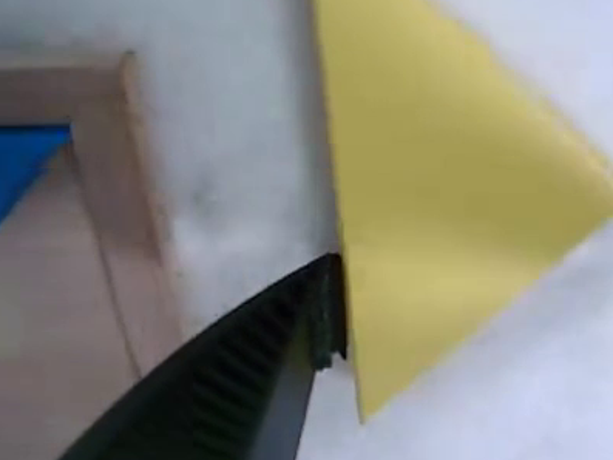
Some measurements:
Operator: Looking at this photo, is the yellow triangle at column 436, row 164 or the point at column 558, row 326 farther from where the picture was taken?
a: the yellow triangle at column 436, row 164
b: the point at column 558, row 326
Robot: b
Operator: What's the z-distance of the tray wall at column 136, row 210 from the camera?
a: 6 centimetres
b: 9 centimetres
c: 4 centimetres
d: 13 centimetres
Robot: d
Operator: How long would a straight line from the yellow triangle at column 436, row 164 to the point at column 53, row 67 be?
a: 6 centimetres
b: 2 centimetres
c: 11 centimetres
d: 4 centimetres
Robot: a
Operator: Tell me the distance from the viewpoint to the point at column 406, row 202.
a: 3 centimetres
b: 5 centimetres
c: 8 centimetres
d: 12 centimetres
Robot: d
